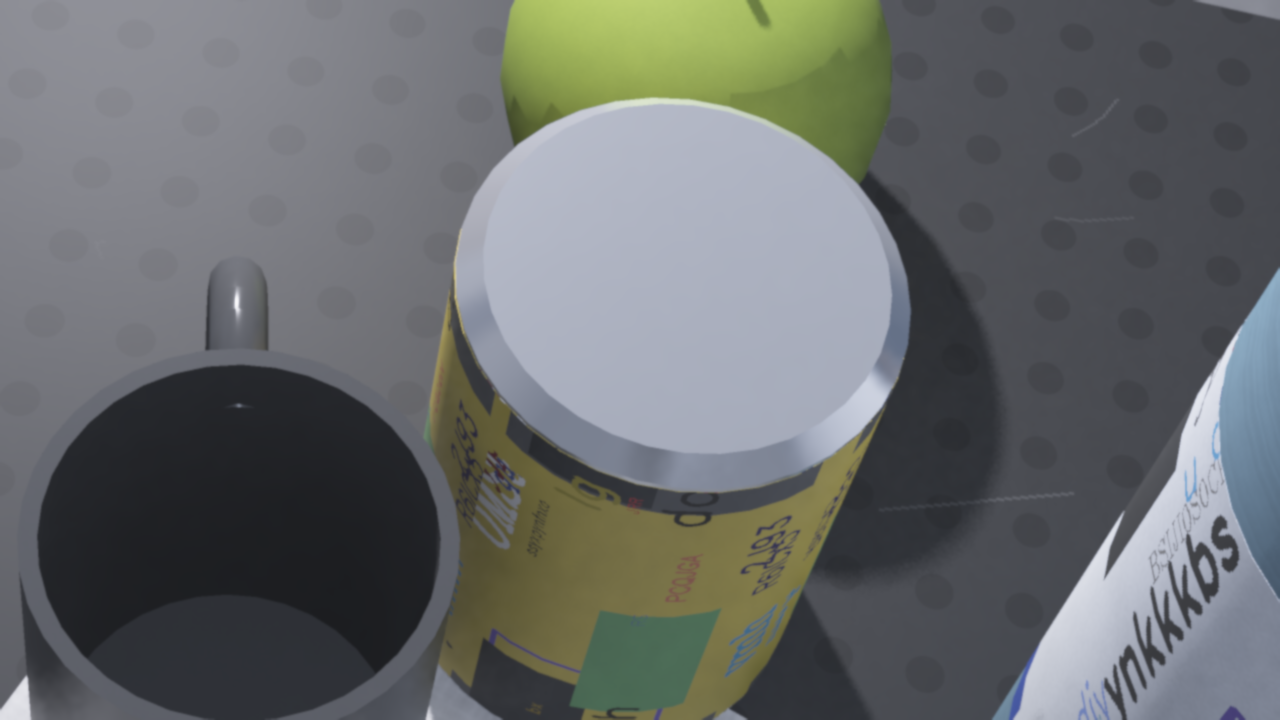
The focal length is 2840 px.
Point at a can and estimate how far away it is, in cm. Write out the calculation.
Pixel: (653, 405)
Endpoints: (433, 381), (861, 456)
Size in pixels = sqrt((861 - 433)**2 + (456 - 381)**2) = 435 px
Actual size ~ 7.2 cm
Distance from the camera = focal length * actual size / size in pixels = 2840 * 7.2 / 435 = 47.0 cm
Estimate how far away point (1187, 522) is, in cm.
40.7
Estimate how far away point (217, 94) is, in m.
0.590
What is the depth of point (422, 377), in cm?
56.3
